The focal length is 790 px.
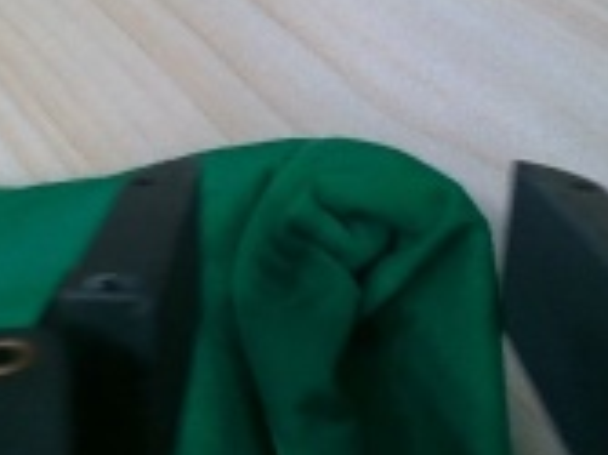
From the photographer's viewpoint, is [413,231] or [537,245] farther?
[413,231]

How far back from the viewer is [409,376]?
11.3 centimetres

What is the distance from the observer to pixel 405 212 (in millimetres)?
122

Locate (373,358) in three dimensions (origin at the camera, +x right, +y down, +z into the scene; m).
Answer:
(0.010, 0.019, 0.117)

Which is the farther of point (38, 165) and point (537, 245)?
point (38, 165)

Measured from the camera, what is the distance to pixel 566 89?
0.148 meters

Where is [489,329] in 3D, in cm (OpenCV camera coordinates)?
(2.5, 1.4, 11.1)

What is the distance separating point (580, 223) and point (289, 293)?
0.170 ft

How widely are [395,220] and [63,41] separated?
0.095 m

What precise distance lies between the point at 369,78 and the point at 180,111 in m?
0.040

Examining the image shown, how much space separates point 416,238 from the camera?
0.121m

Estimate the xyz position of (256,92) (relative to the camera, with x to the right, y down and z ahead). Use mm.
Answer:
(-10, -28, 161)

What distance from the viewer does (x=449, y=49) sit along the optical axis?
0.512ft

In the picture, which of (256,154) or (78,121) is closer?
(256,154)

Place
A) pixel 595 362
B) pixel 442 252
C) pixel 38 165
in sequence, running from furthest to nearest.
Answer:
pixel 38 165
pixel 442 252
pixel 595 362

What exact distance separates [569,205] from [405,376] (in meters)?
0.038

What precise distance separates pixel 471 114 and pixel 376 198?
3.7 centimetres

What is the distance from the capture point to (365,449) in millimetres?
110

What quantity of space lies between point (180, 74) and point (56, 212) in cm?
3.9

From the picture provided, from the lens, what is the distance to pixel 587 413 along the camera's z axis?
0.268 ft

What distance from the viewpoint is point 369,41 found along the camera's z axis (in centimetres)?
16.0

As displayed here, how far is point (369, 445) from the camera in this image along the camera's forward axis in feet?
0.361

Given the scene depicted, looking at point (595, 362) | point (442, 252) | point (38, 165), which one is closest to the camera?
point (595, 362)
